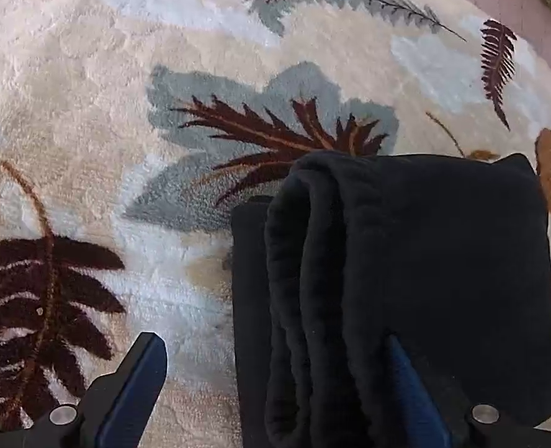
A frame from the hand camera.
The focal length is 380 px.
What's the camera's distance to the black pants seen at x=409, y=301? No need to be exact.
12 cm
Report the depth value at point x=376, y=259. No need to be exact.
11 cm
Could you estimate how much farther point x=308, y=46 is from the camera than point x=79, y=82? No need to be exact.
7 cm
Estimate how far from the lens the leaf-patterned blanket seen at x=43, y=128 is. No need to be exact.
14 cm
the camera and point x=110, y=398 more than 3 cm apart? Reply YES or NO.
YES
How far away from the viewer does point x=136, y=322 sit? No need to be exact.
13 cm
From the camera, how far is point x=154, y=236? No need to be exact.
15 cm
